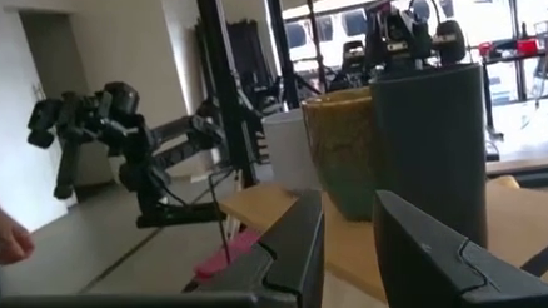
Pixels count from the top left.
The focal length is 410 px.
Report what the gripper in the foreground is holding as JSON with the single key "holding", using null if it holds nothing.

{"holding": null}

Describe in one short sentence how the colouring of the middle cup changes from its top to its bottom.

It shifts from a golden brown at the top to a dark green lower down.

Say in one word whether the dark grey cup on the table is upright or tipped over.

Upright

At what distance from the camera does the black cup located at <429, 152> appear? Tell me briefly.

The black cup located at <429, 152> sits about 0.25 m away.

What's the straight distance from the black cup located at <429, 152> over to the mustard mug located at <340, 152>? Tell me briefly.

About 0.10 m, straight-line.

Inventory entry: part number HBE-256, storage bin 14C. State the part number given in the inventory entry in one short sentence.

The part number is HBE-256.

